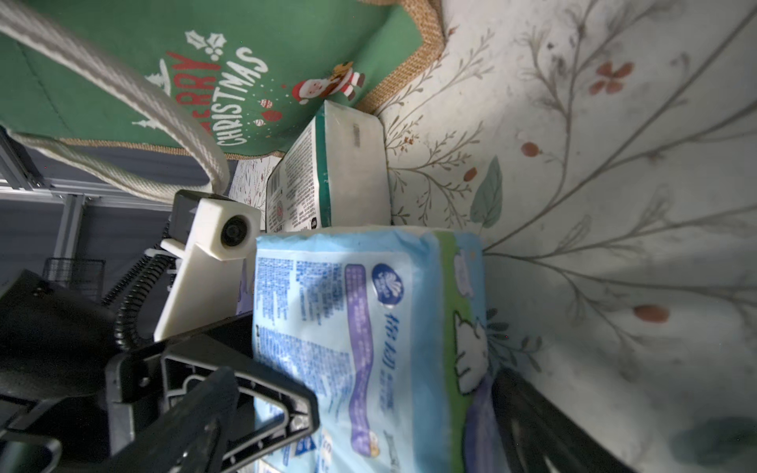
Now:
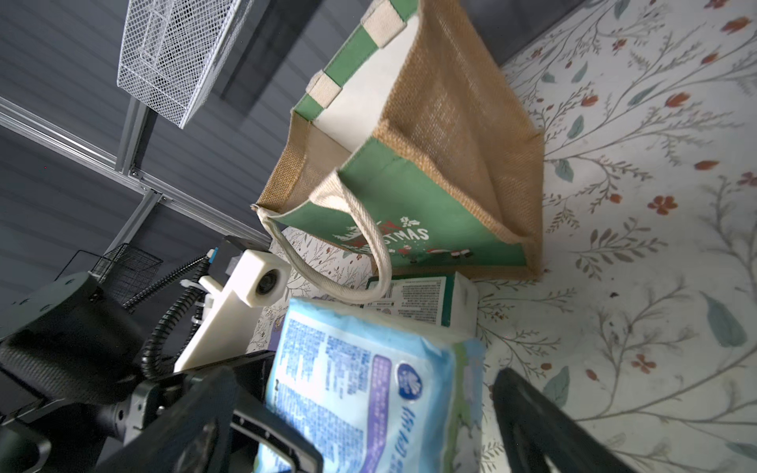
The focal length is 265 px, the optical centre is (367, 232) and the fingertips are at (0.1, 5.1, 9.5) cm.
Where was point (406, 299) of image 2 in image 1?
[289, 176]
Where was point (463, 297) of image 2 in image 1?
[351, 136]
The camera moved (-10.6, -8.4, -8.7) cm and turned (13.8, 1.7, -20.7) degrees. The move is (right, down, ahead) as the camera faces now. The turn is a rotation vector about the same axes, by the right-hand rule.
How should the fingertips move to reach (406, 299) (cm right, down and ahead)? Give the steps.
Same point in image 1: (289, 176)
Lens distortion: small
With the camera's turn undone = (289, 176) rotated by (-13.8, -1.7, 20.7) degrees = (296, 215)
Disparity in x = 296 - 406 = -110 px
Pixels from centre = 296 - 367 = -71 px
Depth = (focal length * move right - pixels from centre * move ahead) / disparity = (265 * (-10.6) - (-71) * (-8.7)) / (-110) = (-2809 - 617.7) / (-110) = -3426.7 / (-110) = 31.2 cm
Right of the camera ~ 4.7 cm
Down from the camera ~ 7.4 cm
Offset = (right, down, depth) - fingertips = (4.7, 7.4, 31.2) - (0.1, 5.1, 9.5) = (4.6, 2.3, 21.7) cm
Between the fingers? no
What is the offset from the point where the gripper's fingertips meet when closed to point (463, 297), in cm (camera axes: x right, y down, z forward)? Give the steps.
Same point in image 1: (351, 136)
Lens distortion: small
With the camera's turn undone = (351, 136) rotated by (-13.8, -1.7, 20.7) degrees = (366, 201)
Disparity in x = 366 - 463 = -97 px
Pixels from centre = 366 - 367 = -1 px
Depth = (focal length * move right - pixels from centre * move ahead) / disparity = (265 * (-10.6) - (-1) * (-8.7)) / (-97) = (-2809 - 8.7) / (-97) = -2817.7 / (-97) = 29.0 cm
Right of the camera ~ 10.6 cm
Down from the camera ~ 6.7 cm
Offset = (right, down, depth) - fingertips = (10.6, 6.7, 29.0) - (0.1, 5.1, 9.5) = (10.5, 1.6, 19.5) cm
Between the fingers? no
